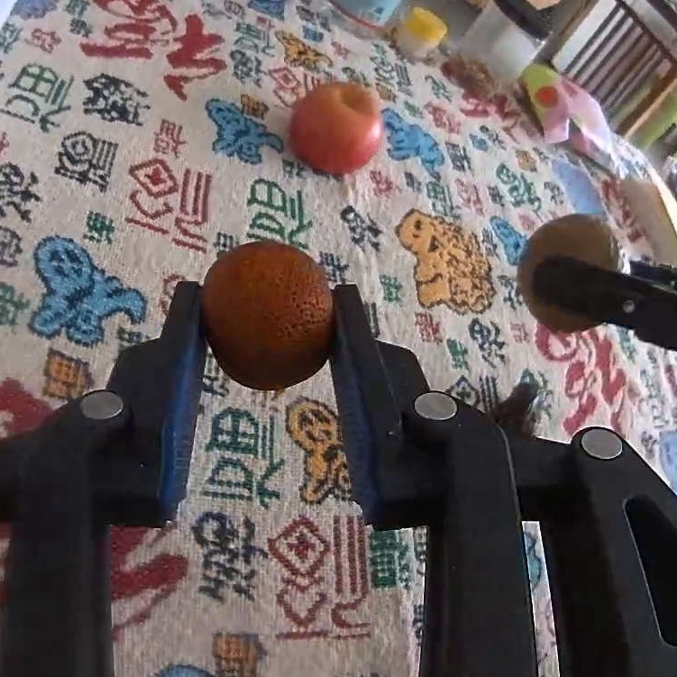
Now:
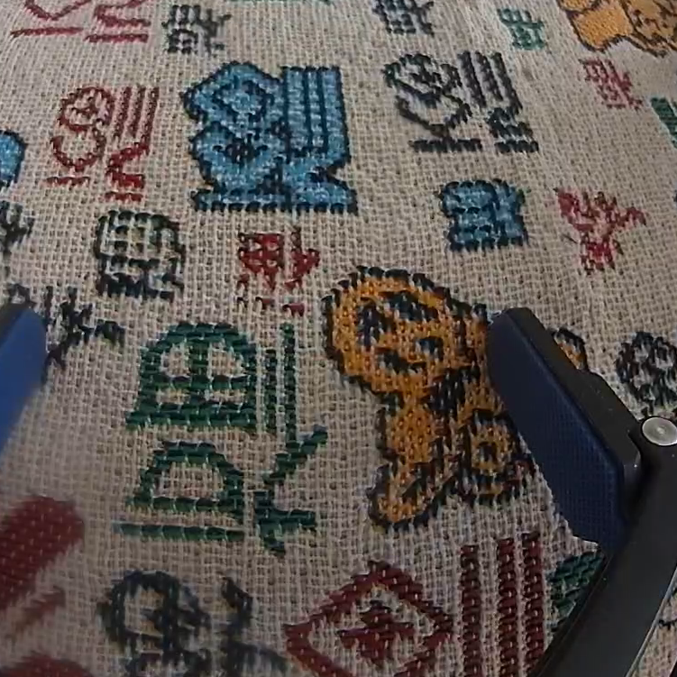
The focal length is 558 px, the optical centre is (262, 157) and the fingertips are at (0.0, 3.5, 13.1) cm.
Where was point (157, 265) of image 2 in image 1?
[217, 380]
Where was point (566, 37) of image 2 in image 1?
[411, 297]
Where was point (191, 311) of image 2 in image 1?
[232, 403]
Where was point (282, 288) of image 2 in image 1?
[270, 399]
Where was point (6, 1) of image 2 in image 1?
[117, 189]
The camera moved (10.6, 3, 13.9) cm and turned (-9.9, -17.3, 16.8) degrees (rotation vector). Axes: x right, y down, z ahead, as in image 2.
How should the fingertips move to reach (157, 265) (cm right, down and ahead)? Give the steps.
Match in image 1: (217, 380)
Lens distortion: small
With the camera's turn undone = (217, 380) rotated by (9.9, 17.3, -16.8) degrees = (436, 260)
Shift in x = 436 - 157 = 279 px
Pixels from centre = 436 - 262 = 174 px
Depth = (focal length * move right - pixels from centre * move ahead) / shift = (558 * 10.6 - 174 * 13.9) / 279 = (5914.8 - 2418.6) / 279 = 3496.2 / 279 = 12.5 cm
Right of the camera = (x - centre x) * depth / focal length = (157 - 262) * 12.5 / 558 = -2.4 cm
Down from the camera = (y - centre y) * depth / focal length = (265 - 157) * 12.5 / 558 = 2.4 cm
From the fingertips = (right, down, depth) - fingertips = (-2.4, 2.4, 12.5) - (0.0, 3.5, 13.1) = (-2.4, -1.1, -0.6) cm
Between the fingers? maybe
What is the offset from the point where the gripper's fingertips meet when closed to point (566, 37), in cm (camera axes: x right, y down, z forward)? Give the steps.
Match in image 1: (411, 297)
Lens distortion: too large to triangulate
Depth ≈ 17.2 cm
Right of the camera ≈ 10.7 cm
Down from the camera ≈ -4.2 cm
From the fingertips = (right, down, depth) - fingertips = (10.7, -4.2, 17.2) - (0.0, 3.5, 13.1) = (10.7, -7.7, 4.1) cm
Between the fingers? no
